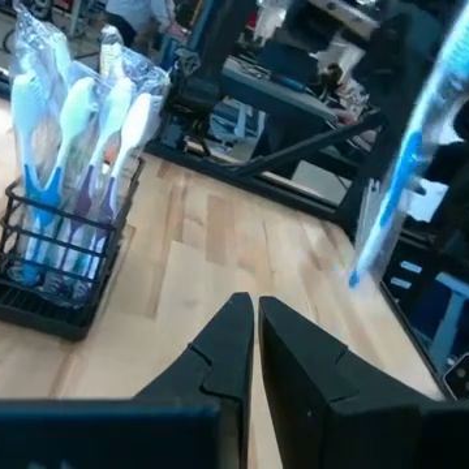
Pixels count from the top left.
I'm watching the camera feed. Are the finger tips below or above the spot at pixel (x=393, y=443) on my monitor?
The finger tips appear above the spot at pixel (x=393, y=443) in the frame.
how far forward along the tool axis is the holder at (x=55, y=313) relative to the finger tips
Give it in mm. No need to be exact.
Approximately 177 mm.
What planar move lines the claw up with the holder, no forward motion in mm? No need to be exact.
Move 131 mm left and 104 mm down.
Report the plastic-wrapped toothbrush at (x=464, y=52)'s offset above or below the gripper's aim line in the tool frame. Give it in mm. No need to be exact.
It's 75 mm up.
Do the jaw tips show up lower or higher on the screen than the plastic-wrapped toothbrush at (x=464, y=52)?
The jaw tips are lower in the photo.
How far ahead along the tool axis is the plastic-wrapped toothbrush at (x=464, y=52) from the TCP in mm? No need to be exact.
Estimated 185 mm.
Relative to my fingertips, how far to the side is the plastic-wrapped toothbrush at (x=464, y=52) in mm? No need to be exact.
Probably 142 mm right.
